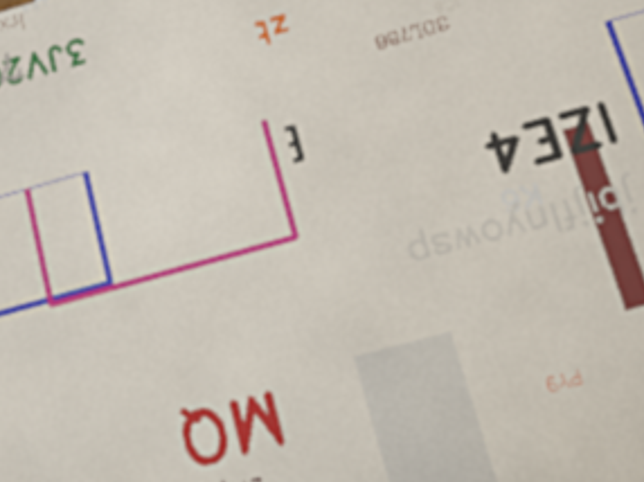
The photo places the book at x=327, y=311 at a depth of 105 mm.
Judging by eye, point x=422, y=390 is 103 mm from the camera.
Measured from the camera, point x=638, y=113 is 111 mm away.
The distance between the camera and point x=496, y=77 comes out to 112 mm.
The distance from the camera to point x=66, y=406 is 102 mm.
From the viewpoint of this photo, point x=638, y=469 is 101 mm away.
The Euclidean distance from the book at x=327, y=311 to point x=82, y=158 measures 50 mm.
